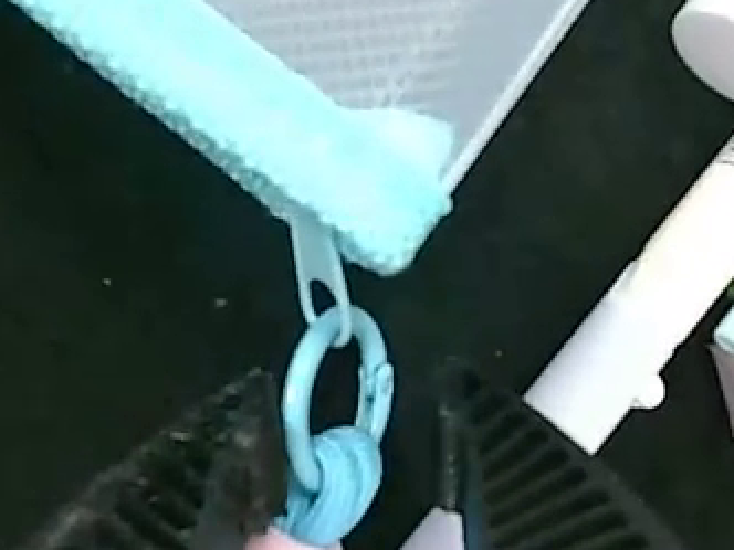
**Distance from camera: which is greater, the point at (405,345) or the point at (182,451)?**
the point at (405,345)

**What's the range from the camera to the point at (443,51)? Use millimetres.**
~137 mm

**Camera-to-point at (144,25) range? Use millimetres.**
~105 mm

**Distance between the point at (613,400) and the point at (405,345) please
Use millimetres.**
~29 mm

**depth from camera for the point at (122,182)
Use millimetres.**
~127 mm

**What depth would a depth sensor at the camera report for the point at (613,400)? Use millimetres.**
~137 mm

